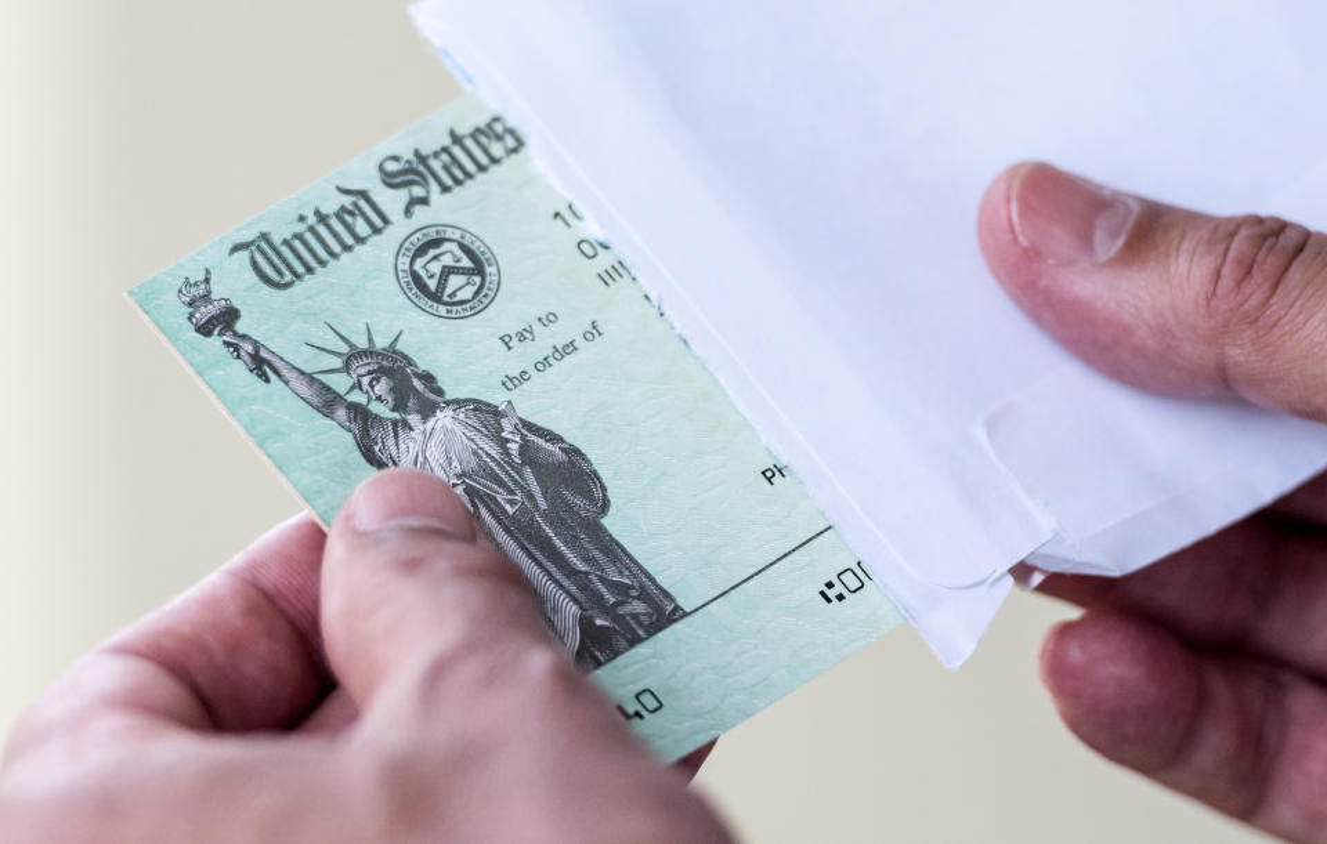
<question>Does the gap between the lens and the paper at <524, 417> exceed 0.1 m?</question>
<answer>Yes.</answer>
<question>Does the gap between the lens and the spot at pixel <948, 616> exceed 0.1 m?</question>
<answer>Yes.</answer>
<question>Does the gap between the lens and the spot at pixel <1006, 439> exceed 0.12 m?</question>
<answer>Yes.</answer>
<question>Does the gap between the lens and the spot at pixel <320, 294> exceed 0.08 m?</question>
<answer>Yes.</answer>
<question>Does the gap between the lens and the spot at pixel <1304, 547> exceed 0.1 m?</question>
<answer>Yes.</answer>
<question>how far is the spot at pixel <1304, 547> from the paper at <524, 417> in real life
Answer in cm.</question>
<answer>~12.8 cm.</answer>
